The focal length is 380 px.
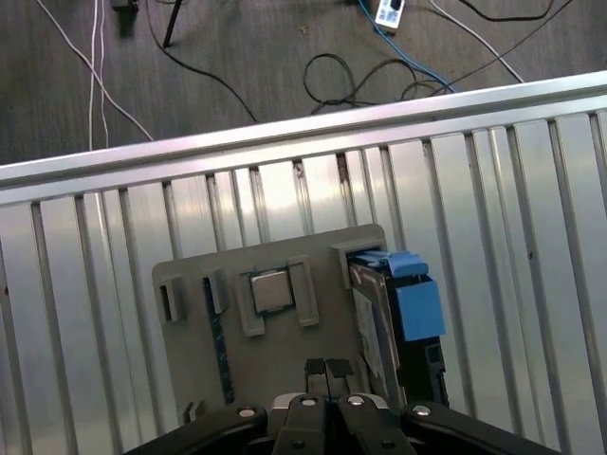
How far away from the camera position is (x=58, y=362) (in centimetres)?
33.6

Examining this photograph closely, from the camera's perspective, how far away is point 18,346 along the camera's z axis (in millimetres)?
334

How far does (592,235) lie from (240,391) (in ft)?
1.150

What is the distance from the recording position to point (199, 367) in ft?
1.071

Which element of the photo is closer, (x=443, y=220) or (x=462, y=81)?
(x=443, y=220)

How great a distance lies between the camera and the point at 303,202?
0.346m

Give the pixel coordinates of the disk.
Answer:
(375, 327)

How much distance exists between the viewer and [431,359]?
0.603ft

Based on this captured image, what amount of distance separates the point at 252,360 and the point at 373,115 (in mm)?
244

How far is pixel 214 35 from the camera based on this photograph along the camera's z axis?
1.198m

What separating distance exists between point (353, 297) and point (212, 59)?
1113 millimetres

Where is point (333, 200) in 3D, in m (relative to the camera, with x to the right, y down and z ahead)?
(0.029, -0.028, 0.341)

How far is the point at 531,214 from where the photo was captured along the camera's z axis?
0.345 metres

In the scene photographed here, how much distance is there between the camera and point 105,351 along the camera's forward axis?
0.338 m

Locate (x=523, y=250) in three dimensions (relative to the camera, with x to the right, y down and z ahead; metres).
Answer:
(0.204, 0.017, 0.344)

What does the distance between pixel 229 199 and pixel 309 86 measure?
38.13 inches

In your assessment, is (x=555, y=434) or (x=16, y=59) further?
(x=16, y=59)

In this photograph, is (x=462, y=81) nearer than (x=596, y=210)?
No
